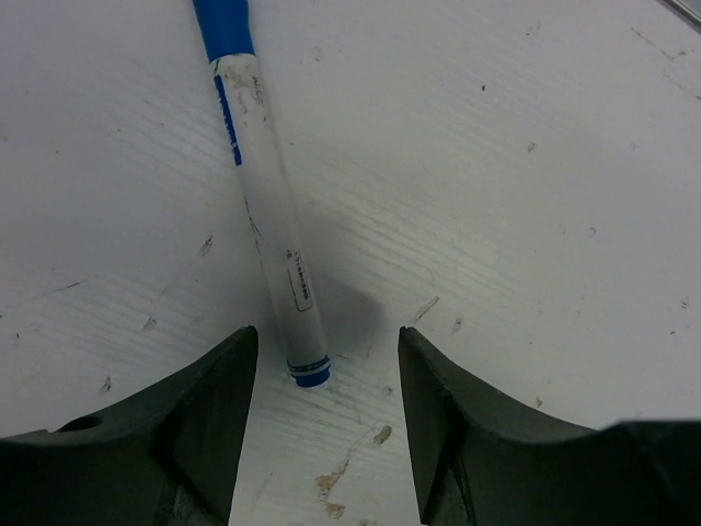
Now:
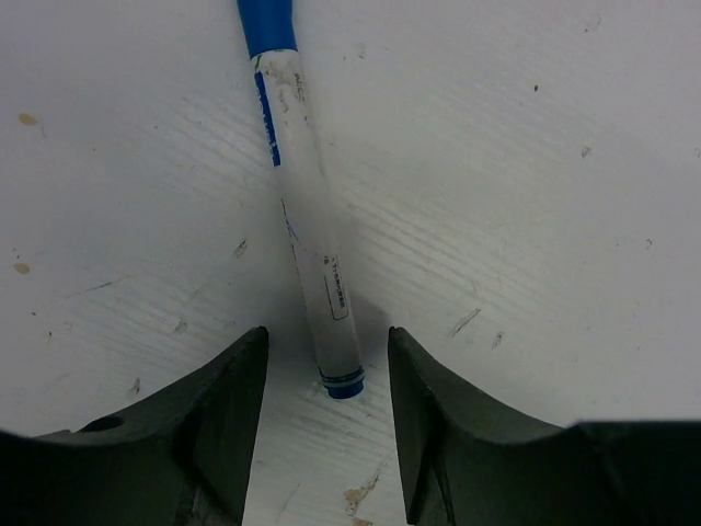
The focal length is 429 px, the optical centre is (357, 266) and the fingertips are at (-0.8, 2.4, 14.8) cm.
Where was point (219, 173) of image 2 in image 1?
[183, 173]
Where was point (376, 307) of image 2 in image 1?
[338, 298]
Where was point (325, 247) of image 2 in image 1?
[288, 241]
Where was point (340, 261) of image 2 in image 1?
[302, 255]
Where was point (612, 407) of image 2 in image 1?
[566, 385]
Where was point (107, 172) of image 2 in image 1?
[71, 174]
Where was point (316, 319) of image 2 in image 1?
[281, 311]
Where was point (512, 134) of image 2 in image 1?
[462, 131]
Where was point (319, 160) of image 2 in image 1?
[279, 159]
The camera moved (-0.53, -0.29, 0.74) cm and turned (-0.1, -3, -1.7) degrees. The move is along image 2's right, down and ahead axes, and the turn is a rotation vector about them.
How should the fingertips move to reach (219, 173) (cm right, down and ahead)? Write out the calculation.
In image 1: (183, 173)
Lens distortion: small
With the camera's turn undone = (183, 173) rotated by (0.1, 3, 1.7) degrees = (211, 169)
Parallax in x = 211 - 219 = -8 px, too small to triangulate
Depth by eye: about 14.0 cm
Right of the camera = (x - centre x) * depth / focal length = (219 - 357) * 14.0 / 429 = -4.5 cm
Down from the camera = (y - centre y) * depth / focal length = (173 - 266) * 14.0 / 429 = -3.0 cm
Offset = (right, down, depth) - fingertips = (-4.5, -3.0, 14.0) - (-0.8, 2.4, 14.8) = (-3.7, -5.4, -0.8) cm
Between the fingers? no
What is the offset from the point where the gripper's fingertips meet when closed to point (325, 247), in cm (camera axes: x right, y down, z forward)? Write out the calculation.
In image 1: (288, 241)
Lens distortion: small, but the point shifts too little to triangulate reliably
Depth by eye: about 13.6 cm
Right of the camera = (x - centre x) * depth / focal length = (325 - 357) * 13.6 / 429 = -1.0 cm
Down from the camera = (y - centre y) * depth / focal length = (247 - 266) * 13.6 / 429 = -0.6 cm
Offset = (right, down, depth) - fingertips = (-1.0, -0.6, 13.6) - (-0.8, 2.4, 14.8) = (-0.2, -3.0, -1.2) cm
Between the fingers? no
